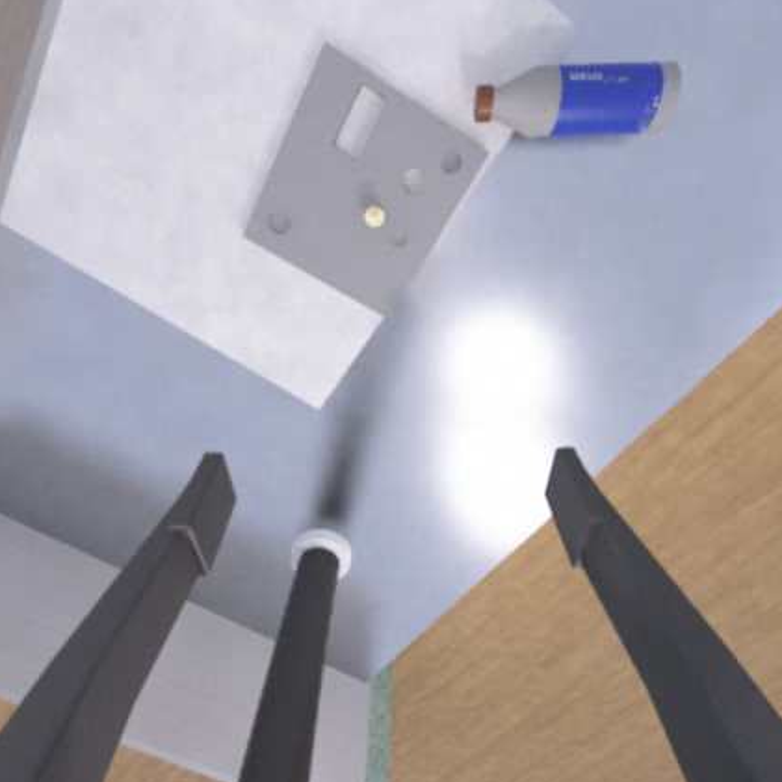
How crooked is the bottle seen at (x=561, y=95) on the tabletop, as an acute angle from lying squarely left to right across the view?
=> 1 deg
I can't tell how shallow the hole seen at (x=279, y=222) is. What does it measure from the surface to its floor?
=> 0.6 centimeters
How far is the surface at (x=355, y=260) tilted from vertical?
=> 90 deg
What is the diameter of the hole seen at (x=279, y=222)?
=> 2.4 centimeters
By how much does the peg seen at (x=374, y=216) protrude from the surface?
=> 1.7 centimeters
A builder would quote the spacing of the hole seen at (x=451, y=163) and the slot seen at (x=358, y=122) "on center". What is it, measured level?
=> 10.0 centimeters
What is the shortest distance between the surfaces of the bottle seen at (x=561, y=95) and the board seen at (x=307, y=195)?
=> 1.7 centimeters
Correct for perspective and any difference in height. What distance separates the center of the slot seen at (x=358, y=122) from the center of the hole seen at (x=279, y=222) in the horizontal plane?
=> 12.9 centimeters
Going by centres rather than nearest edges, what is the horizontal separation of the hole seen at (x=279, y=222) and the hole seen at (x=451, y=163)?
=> 19.1 centimeters
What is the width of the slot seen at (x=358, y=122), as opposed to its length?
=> 2.8 centimeters
